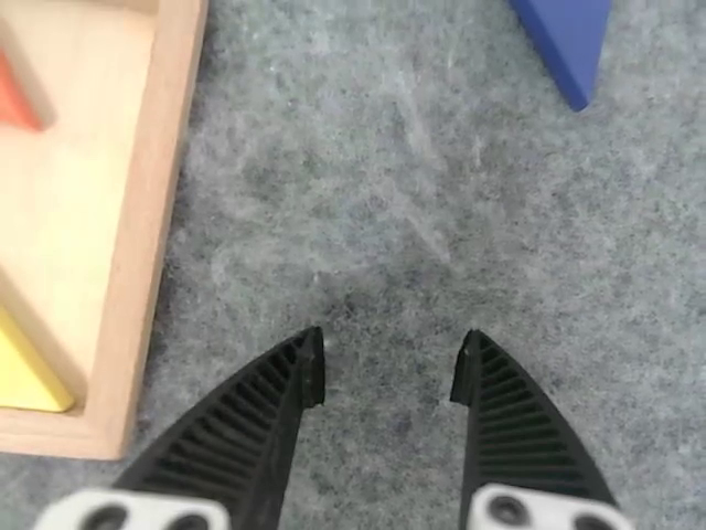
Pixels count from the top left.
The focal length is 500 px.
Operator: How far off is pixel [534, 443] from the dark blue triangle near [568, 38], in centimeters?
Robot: That's roughly 11.5 cm.
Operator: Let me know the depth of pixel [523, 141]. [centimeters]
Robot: Approximately 14.9 cm.
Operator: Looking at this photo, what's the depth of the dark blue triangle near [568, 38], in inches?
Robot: Roughly 5.7 in.
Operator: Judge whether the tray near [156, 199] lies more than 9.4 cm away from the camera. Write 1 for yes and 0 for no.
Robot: 1
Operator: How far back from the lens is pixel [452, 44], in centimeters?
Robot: Close to 14.7 cm.
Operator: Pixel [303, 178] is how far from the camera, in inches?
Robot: The depth is 5.4 in.
